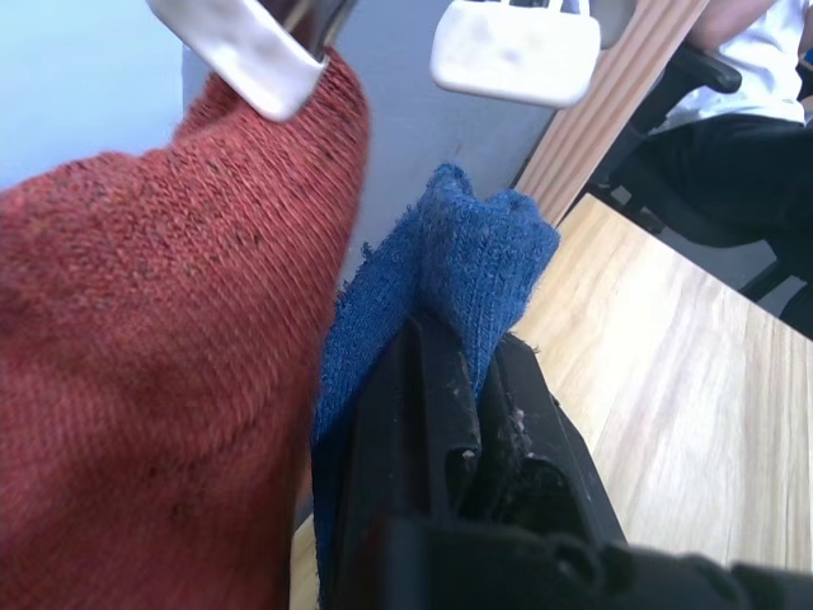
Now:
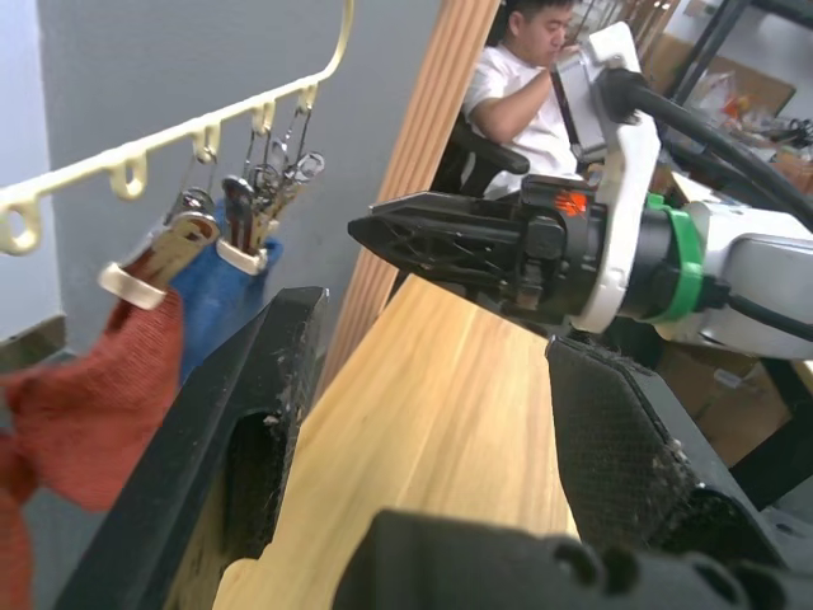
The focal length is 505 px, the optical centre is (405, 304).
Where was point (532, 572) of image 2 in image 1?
on the gripper
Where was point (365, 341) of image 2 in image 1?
hidden
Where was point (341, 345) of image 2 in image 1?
hidden
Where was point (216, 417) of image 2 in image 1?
on the gripper
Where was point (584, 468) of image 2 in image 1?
on the gripper
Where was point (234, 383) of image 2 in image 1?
on the gripper
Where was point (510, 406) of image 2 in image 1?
[720, 399]
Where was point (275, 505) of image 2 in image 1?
on the gripper
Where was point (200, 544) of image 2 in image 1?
on the gripper
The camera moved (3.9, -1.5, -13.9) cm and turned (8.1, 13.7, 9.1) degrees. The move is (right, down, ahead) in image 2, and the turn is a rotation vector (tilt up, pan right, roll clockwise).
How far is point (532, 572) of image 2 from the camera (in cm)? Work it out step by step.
Match in image 1: it moves with the camera, so can't triangulate
Estimated depth ≈ 4.3 cm
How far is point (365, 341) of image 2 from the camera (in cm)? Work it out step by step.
Match in image 1: hidden, so can't triangulate
Estimated depth ≈ 61.3 cm
